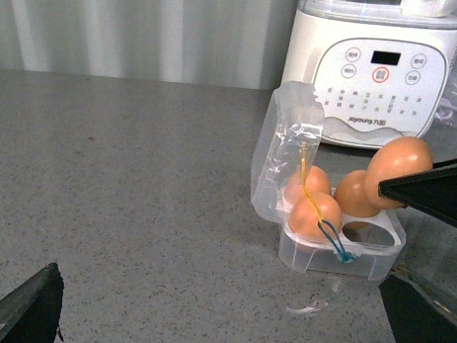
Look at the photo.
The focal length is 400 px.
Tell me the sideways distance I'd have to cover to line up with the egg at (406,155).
0.152m right
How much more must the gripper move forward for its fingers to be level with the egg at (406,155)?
about 0.186m
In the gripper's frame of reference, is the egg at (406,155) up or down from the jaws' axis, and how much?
0.049m down
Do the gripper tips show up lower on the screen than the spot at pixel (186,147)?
yes
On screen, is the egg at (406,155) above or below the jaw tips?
above
